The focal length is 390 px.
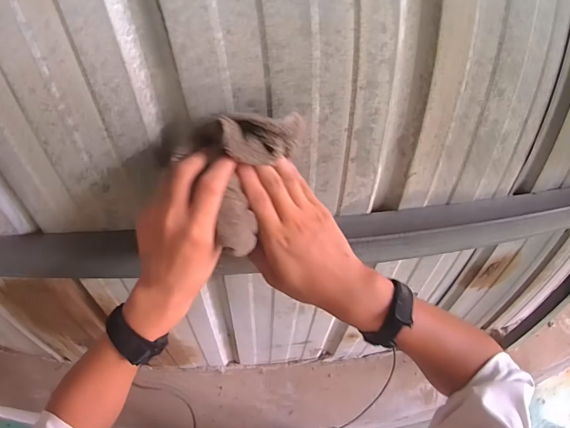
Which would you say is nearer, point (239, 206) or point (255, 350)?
point (239, 206)

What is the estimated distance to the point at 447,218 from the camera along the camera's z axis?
442 mm

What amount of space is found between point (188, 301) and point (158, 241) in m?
0.07

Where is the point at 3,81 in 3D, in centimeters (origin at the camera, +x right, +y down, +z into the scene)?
(-23.4, -11.5, 25.1)

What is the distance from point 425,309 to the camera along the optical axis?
34.9 centimetres

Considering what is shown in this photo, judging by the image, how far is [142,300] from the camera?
32.5cm

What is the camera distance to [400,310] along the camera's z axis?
329mm

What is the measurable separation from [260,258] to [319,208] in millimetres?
70

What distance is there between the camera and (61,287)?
0.55 metres

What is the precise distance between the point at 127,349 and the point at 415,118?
346mm

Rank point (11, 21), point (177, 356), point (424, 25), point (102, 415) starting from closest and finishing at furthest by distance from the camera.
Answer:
1. point (11, 21)
2. point (424, 25)
3. point (102, 415)
4. point (177, 356)

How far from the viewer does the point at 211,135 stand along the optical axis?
300 millimetres

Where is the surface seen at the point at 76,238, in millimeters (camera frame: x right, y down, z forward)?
(-256, 33, 429)

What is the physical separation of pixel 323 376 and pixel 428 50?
2.556 ft

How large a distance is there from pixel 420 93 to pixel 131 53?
0.855 ft

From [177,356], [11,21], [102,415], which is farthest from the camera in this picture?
[177,356]

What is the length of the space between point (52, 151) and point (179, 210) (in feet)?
0.51

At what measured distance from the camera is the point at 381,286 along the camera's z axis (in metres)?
0.34

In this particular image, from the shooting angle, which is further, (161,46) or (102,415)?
(102,415)

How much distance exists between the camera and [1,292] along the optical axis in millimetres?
543

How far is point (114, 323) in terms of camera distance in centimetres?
31.6

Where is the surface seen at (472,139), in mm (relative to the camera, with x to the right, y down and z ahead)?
(213, -74, 386)
